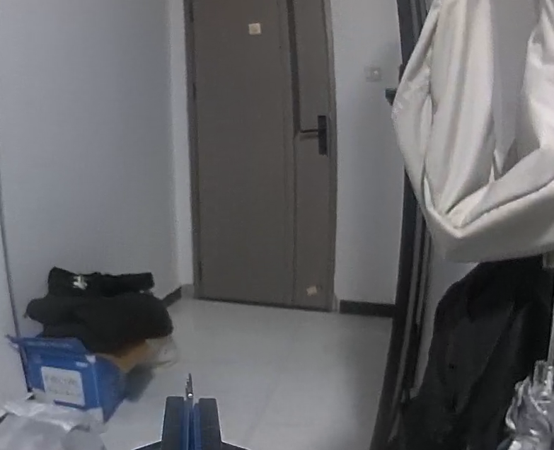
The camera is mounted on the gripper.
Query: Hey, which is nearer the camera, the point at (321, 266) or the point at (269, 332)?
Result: the point at (269, 332)
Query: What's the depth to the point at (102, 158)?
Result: 174 cm
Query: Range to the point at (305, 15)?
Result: 226 cm
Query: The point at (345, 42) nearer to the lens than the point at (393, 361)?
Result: no
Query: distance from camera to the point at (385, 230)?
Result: 235 cm
